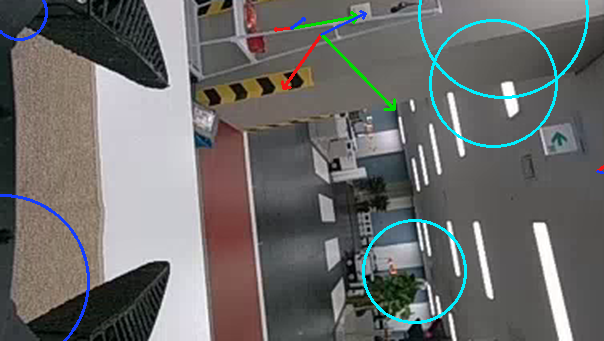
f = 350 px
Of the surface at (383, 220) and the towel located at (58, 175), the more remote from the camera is the surface at (383, 220).
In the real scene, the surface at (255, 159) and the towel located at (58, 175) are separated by 3.37 meters, point to point.
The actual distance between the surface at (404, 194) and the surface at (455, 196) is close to 3.77 meters.
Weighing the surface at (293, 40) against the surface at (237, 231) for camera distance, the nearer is the surface at (293, 40).
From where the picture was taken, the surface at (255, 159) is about 3.69 meters away.
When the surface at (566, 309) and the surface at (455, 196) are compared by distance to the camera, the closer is the surface at (566, 309).
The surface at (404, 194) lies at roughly 11.01 meters from the camera.
